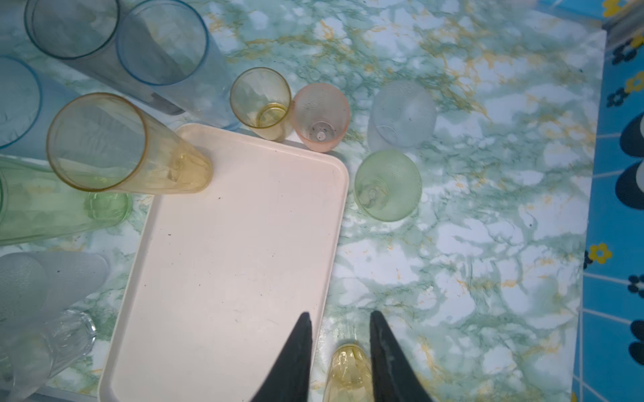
If a pointer moved straight across the picture from left to right, would it pass the frosted blue tumbler near (189, 88) before the frosted green tumbler near (387, 176)?
Answer:
yes
Moving your eyes upward from the bottom of the picture, which do you hit first: the frosted blue tumbler near (189, 88) or the frosted green tumbler near (387, 176)?
Answer:
the frosted green tumbler
Taking x to grow rightward, would the offset dx = x_centre - x_object for the frosted blue tumbler near (189, 88) be negative or positive?
Answer:
positive
